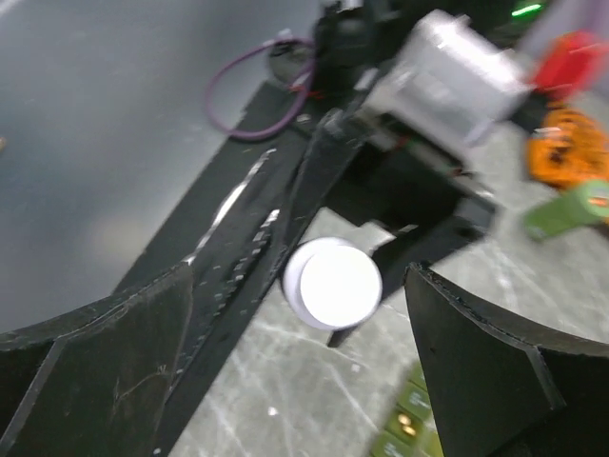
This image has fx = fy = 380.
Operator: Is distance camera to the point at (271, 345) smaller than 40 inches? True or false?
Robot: true
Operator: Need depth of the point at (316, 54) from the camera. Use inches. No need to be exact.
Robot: Close to 18 inches.
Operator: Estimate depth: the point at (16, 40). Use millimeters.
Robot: About 503 millimeters from the camera.
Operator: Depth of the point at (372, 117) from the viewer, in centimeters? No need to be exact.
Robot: About 19 centimeters.
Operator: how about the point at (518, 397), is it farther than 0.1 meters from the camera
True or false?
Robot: false
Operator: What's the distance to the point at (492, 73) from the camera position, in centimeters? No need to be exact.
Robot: I'd estimate 12 centimeters.
